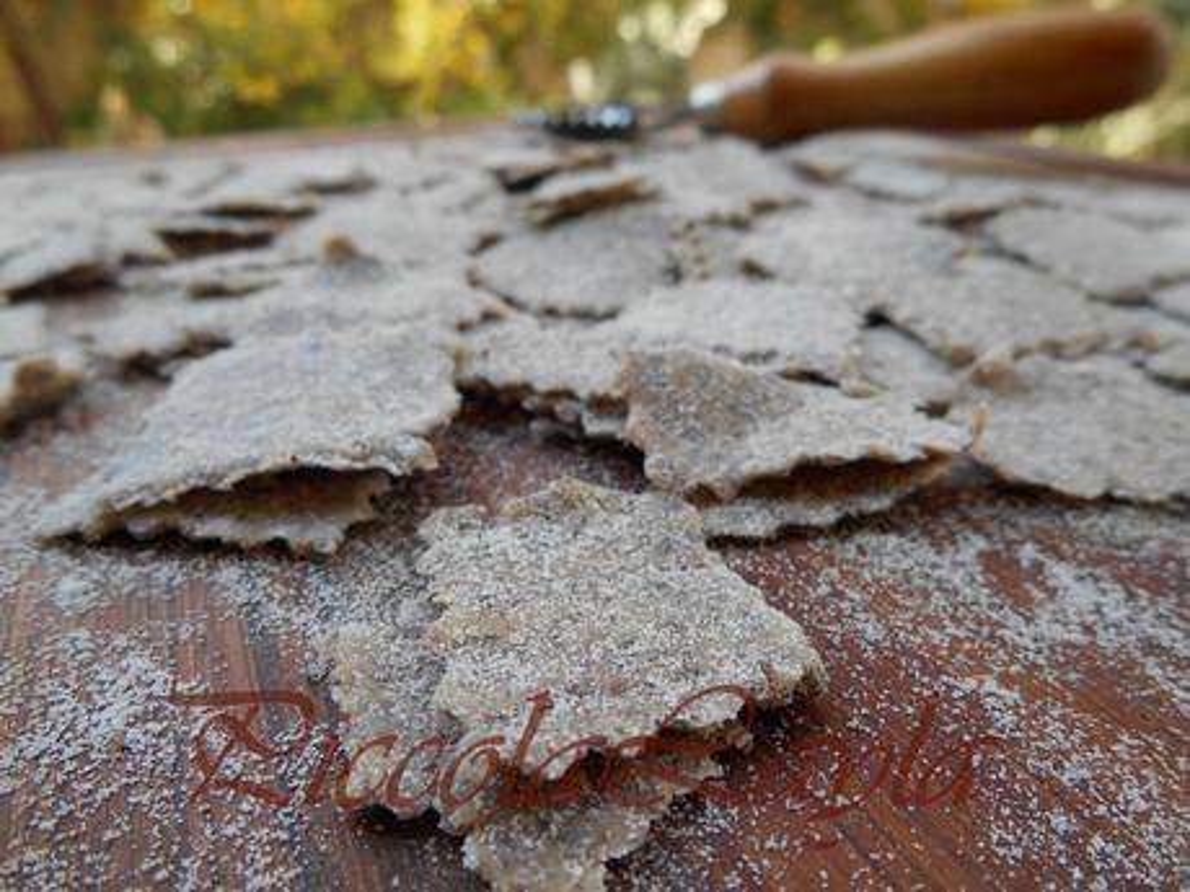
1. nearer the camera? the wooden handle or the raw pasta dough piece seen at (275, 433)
raw pasta dough piece
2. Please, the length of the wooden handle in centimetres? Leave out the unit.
10
